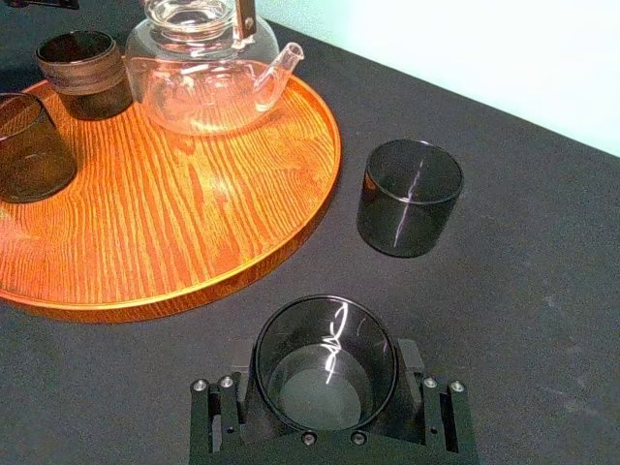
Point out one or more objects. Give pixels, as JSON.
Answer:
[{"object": "dark smoky glass", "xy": [325, 360]}]

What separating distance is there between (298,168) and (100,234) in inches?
6.57

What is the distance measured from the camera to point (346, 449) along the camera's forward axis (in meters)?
0.122

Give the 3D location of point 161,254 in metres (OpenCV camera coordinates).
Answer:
(-0.109, 0.011, 0.274)

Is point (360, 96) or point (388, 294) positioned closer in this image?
point (388, 294)

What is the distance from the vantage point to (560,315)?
0.827 feet

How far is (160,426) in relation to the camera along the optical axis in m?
0.205

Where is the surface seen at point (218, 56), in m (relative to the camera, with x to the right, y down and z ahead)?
(-0.077, -0.150, 0.312)

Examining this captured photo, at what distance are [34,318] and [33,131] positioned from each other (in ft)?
0.442

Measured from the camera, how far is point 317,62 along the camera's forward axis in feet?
1.527

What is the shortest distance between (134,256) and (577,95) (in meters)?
0.419

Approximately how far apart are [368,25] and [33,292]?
1.439 feet

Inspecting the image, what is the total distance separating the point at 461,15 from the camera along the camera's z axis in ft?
1.262

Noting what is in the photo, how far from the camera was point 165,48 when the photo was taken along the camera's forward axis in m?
0.314

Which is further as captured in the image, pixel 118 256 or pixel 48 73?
pixel 48 73

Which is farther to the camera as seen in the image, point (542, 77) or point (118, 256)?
point (542, 77)

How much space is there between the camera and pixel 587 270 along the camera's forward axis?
27.6cm

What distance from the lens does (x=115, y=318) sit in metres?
0.237
